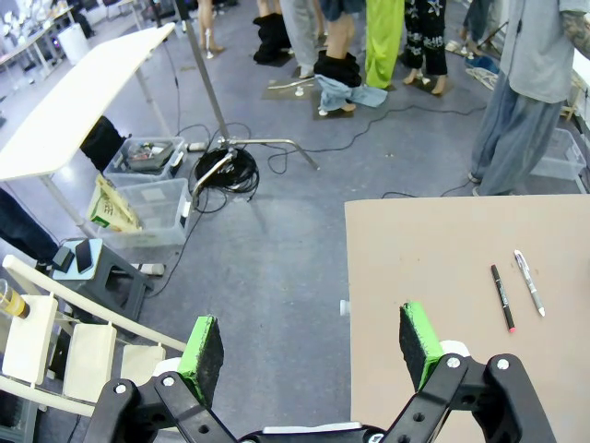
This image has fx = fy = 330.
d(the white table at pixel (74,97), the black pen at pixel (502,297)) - 1757 millimetres
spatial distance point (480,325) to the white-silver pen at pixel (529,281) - 136 millimetres
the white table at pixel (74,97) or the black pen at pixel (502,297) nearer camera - the black pen
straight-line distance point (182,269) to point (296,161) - 938 millimetres
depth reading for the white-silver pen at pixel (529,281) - 503 millimetres
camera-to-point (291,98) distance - 2468 millimetres
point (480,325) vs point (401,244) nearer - point (480,325)
